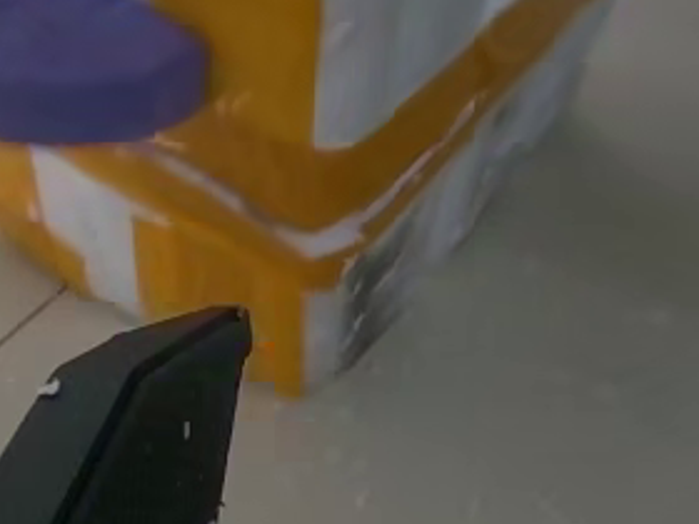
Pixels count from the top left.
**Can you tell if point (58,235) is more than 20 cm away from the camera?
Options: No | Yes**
Yes

